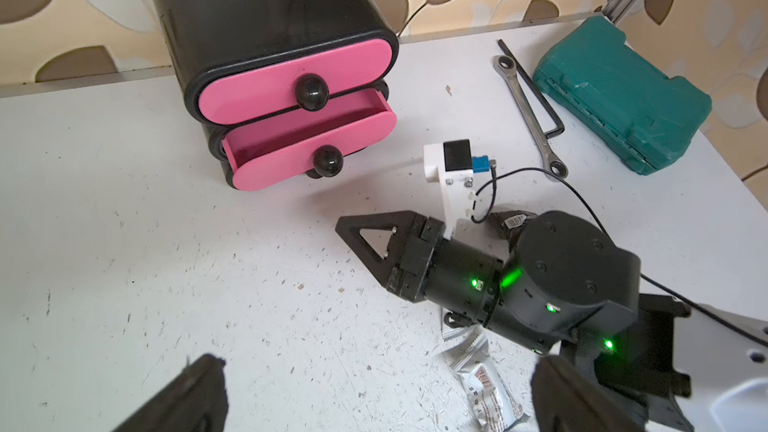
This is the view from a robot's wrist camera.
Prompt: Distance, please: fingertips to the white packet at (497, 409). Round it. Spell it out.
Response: thirty centimetres

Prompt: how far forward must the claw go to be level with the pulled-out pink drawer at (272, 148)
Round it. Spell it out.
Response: twenty-four centimetres

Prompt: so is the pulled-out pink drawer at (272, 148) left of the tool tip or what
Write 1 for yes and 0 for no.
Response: 1

